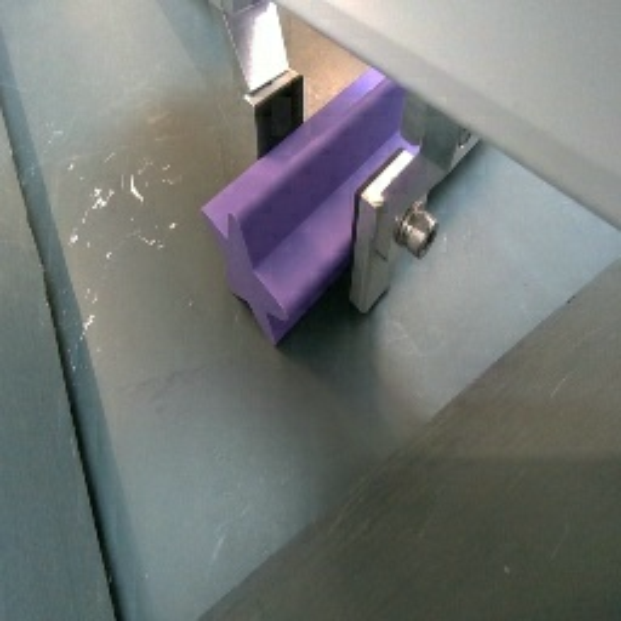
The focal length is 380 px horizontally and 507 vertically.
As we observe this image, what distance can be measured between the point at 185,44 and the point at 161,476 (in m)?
0.18

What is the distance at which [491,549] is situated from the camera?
74mm

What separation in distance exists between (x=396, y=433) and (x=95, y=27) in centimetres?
23.7

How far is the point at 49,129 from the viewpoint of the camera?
18.4 cm

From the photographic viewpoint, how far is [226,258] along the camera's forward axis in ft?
0.44

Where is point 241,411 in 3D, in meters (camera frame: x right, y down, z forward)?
(-0.021, 0.025, 0.126)

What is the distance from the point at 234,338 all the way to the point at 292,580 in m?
0.07

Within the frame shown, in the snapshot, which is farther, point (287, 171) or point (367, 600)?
point (287, 171)

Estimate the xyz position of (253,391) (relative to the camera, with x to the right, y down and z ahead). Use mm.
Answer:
(-17, 21, 129)

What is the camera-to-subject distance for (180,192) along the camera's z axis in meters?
0.17

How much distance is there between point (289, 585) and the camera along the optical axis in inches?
3.57

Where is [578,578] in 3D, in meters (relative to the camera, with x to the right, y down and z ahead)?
(0.046, 0.034, 0.063)

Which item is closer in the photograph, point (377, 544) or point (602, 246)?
point (377, 544)

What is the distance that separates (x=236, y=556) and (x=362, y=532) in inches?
1.54

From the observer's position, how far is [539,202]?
0.538 feet

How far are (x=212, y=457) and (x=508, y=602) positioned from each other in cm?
8.5

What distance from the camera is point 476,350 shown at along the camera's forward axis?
13.5 cm

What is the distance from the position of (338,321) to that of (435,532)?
68mm

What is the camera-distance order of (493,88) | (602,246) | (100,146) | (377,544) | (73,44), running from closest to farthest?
1. (493,88)
2. (377,544)
3. (602,246)
4. (100,146)
5. (73,44)

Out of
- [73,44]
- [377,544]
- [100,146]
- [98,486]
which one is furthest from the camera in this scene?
[73,44]

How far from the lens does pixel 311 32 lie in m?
0.22

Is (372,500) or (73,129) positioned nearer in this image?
(372,500)

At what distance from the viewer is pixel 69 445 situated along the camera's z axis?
0.11m
